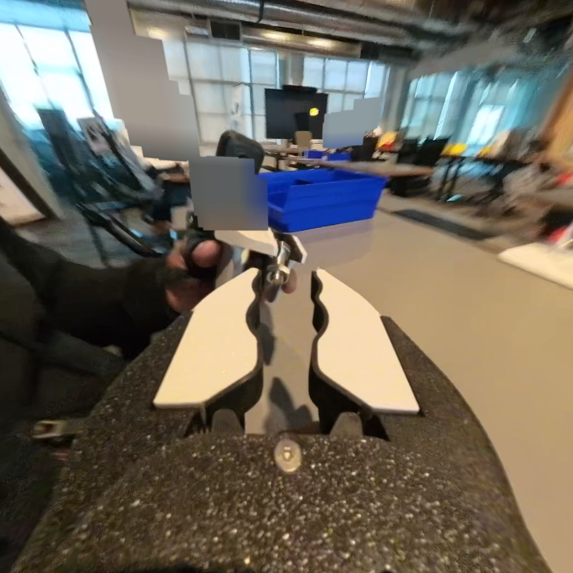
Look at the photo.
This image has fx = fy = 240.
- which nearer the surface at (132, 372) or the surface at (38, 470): the surface at (132, 372)
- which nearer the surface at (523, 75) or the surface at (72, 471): the surface at (72, 471)
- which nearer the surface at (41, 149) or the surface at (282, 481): the surface at (282, 481)
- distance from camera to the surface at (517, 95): 4684mm
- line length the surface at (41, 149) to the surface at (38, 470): 4789mm
